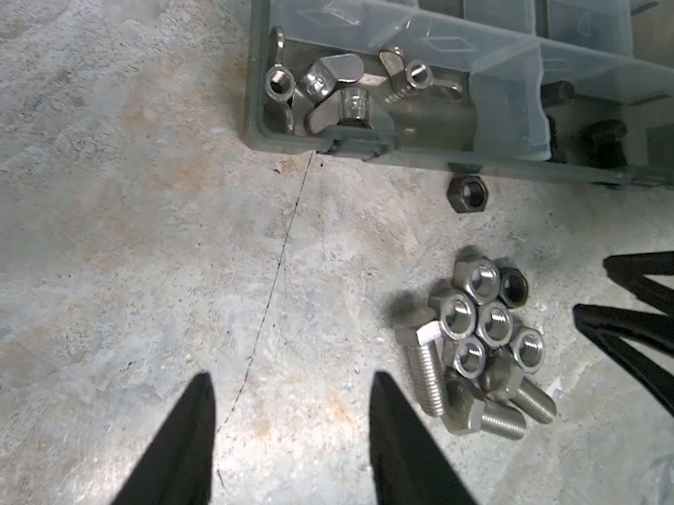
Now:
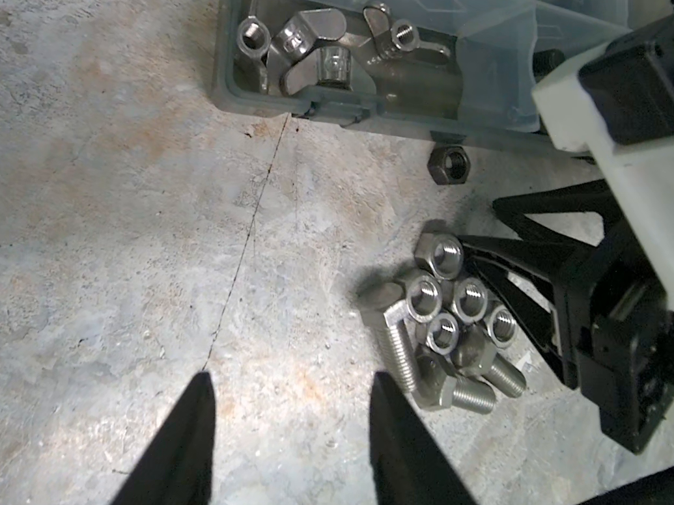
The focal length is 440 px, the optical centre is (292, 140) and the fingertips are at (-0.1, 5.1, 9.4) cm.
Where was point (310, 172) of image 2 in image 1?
[335, 204]
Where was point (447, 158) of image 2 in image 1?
[465, 187]
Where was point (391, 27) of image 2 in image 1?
[405, 67]
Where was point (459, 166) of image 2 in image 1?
[477, 194]
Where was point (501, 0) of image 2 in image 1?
[507, 40]
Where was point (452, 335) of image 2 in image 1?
[479, 359]
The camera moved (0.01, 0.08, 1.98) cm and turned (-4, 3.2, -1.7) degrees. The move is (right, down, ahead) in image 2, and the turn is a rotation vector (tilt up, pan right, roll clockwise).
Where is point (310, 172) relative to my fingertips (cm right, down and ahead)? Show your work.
In image 1: (335, 204)
Lens distortion: small
With the camera's turn undone = (335, 204) rotated by (4, -3.2, 1.7) degrees = (309, 174)
Disparity in y = 174 - 172 = 2 px, too small to triangulate
Estimated depth ~ 23.2 cm
Right of the camera ~ 0.9 cm
Down from the camera ~ 1.5 cm
Offset = (right, down, depth) - fingertips = (0.9, 1.5, 23.2) - (-0.1, 5.1, 9.4) = (1.0, -3.6, 13.8) cm
Between the fingers? no
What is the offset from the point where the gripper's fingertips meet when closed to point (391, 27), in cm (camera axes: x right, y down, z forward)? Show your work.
In image 1: (405, 67)
Lens distortion: small, but non-square pixels can throw off triangulation
Estimated depth ~ 23.6 cm
Right of the camera ~ 5.3 cm
Down from the camera ~ -5.7 cm
Offset = (right, down, depth) - fingertips = (5.3, -5.7, 23.6) - (-0.1, 5.1, 9.4) = (5.4, -10.8, 14.2) cm
Between the fingers? no
